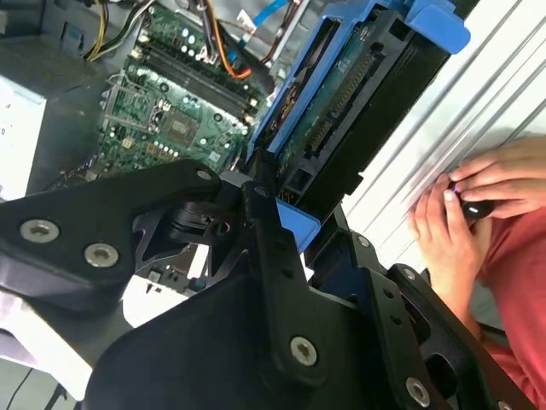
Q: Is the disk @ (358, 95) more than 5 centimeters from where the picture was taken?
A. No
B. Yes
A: B. Yes
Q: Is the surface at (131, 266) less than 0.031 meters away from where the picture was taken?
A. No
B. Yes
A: A. No
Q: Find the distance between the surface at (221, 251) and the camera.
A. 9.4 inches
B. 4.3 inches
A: B. 4.3 inches
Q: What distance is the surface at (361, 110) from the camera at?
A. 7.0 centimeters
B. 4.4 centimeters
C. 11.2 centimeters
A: C. 11.2 centimeters
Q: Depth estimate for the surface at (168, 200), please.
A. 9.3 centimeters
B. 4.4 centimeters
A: A. 9.3 centimeters
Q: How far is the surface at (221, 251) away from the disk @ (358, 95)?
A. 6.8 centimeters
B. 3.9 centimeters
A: A. 6.8 centimeters
